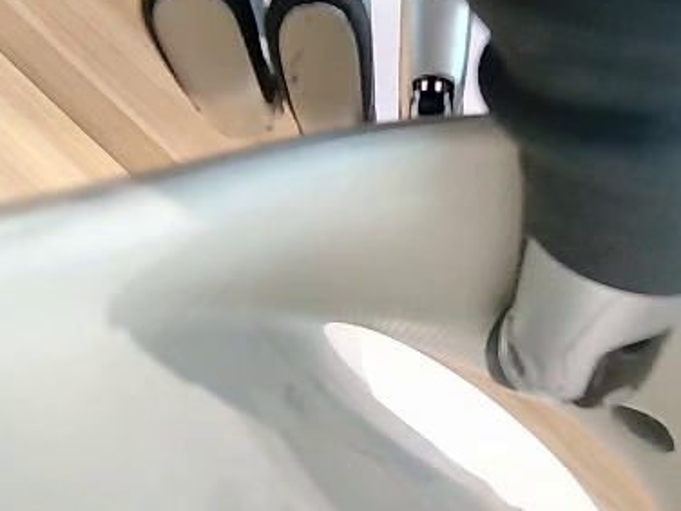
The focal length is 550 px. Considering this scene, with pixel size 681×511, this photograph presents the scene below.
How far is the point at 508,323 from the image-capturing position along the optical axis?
0.271 feet

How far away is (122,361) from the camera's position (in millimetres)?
133

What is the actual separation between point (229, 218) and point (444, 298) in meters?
0.039

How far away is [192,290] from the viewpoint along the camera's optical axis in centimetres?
11.2

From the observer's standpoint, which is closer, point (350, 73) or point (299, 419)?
point (350, 73)

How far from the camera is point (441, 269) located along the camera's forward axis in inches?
3.42

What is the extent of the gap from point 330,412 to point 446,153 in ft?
0.264

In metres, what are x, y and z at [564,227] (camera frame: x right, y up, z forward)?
(0.025, 0.003, 0.060)

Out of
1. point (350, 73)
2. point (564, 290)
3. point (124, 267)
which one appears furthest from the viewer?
point (124, 267)

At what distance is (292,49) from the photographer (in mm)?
87

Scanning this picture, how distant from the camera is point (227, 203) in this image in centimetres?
9.2

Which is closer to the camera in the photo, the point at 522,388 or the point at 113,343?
the point at 522,388

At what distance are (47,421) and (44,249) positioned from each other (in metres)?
0.040

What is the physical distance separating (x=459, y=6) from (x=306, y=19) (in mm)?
31

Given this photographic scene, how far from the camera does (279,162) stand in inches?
3.52

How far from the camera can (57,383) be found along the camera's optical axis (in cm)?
12.8

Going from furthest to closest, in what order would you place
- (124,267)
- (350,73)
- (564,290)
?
(124,267) → (350,73) → (564,290)

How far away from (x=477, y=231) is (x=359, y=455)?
0.077 meters

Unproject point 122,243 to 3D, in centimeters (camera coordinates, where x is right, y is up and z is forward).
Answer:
(-4.2, 0.3, 11.0)

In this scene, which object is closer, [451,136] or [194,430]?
[451,136]

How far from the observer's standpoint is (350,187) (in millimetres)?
82

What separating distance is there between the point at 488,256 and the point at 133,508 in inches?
3.62

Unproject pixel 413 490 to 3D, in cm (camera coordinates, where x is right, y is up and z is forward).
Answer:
(1.9, -5.9, 14.0)
